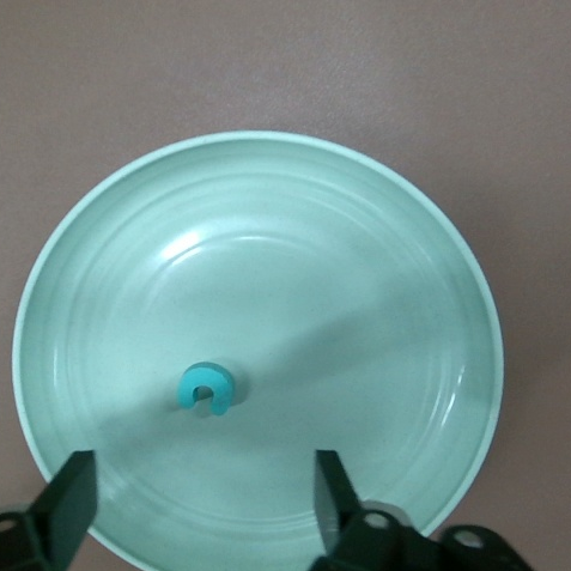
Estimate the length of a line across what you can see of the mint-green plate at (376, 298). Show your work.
Real size ≈ 19.4 cm
Opposite edges: (12, 353), (503, 353)
Size in pixels = 503 - 12 = 491 px
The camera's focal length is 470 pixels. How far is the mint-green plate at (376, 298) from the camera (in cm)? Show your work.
Distance from the camera = focal length · real size / size in pixels = 470 · 19.4 / 491 = 18.6 cm
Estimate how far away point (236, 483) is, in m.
0.213
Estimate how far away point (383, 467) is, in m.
0.205
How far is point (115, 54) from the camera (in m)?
0.191
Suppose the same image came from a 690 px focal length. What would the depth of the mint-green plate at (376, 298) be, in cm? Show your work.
Distance from the camera = focal length · real size / size in pixels = 690 · 19.4 / 491 = 27.3 cm
